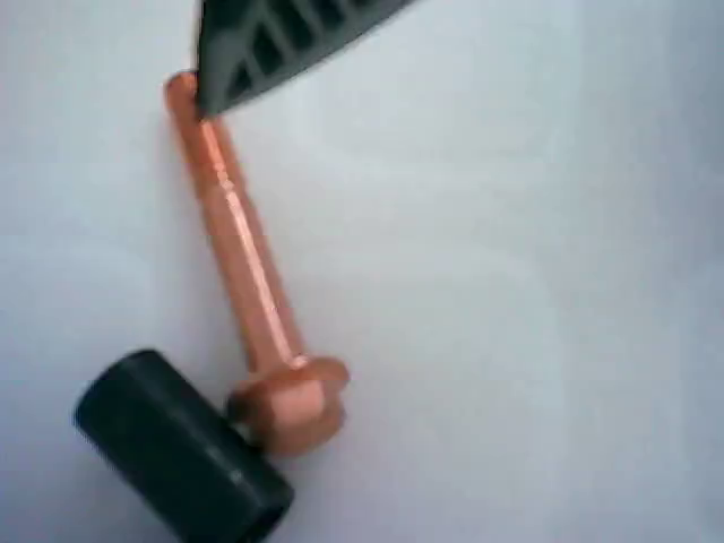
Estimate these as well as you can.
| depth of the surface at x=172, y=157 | 201 millimeters |
